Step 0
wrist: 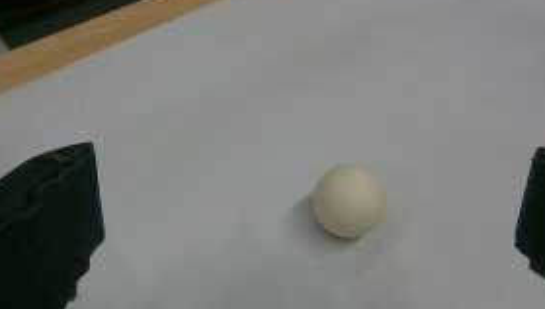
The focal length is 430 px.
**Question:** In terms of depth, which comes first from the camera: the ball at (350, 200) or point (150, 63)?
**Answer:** ball at (350, 200)

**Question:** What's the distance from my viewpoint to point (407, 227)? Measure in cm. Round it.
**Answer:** 25

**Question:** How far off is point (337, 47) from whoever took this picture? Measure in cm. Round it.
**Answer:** 38

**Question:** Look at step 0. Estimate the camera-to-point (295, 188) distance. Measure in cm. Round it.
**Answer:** 27

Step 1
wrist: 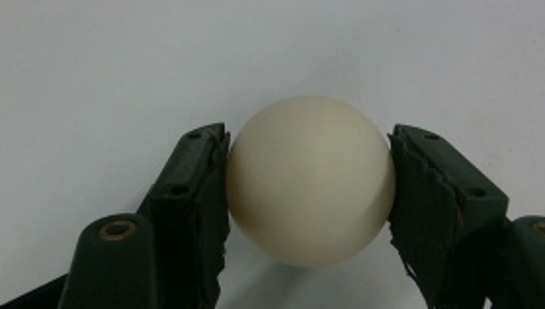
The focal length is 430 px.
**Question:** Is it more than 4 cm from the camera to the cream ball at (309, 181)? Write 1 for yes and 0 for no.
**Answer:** 1

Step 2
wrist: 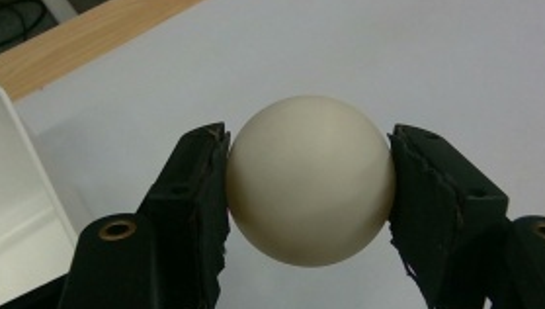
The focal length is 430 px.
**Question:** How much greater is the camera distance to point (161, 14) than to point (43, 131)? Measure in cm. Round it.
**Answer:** 10

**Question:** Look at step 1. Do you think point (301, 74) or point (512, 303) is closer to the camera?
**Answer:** point (512, 303)

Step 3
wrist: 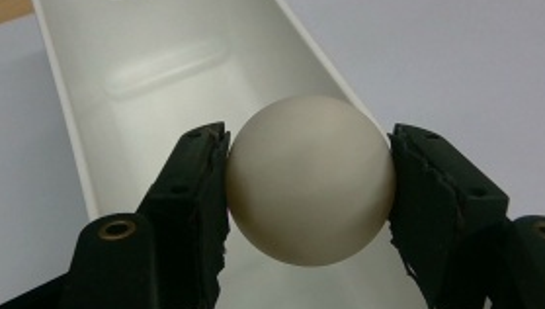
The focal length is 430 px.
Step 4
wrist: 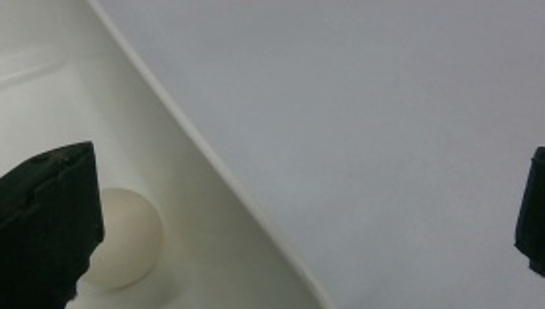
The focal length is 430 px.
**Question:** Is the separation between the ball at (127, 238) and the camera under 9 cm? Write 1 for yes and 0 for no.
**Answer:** 0

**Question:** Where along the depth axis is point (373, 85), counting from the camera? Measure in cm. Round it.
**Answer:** 28

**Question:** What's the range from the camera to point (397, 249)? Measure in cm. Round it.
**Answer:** 21

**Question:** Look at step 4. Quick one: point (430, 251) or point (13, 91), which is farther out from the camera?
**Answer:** point (13, 91)

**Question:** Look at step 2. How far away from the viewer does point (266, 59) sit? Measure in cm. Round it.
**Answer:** 35

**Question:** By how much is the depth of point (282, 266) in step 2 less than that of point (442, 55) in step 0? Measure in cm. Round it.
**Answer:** 12

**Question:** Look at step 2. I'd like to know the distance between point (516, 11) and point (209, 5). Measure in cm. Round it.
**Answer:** 27

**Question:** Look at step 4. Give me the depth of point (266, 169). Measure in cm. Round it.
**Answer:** 23

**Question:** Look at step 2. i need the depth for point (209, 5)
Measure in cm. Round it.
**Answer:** 39

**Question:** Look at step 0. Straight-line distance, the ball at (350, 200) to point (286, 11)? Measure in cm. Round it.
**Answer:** 27

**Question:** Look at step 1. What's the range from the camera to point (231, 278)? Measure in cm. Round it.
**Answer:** 14

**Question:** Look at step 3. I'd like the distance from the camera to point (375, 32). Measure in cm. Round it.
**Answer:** 30

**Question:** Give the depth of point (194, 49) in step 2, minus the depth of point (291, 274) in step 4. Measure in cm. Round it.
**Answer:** 26

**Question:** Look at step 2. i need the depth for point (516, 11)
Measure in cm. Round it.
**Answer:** 36

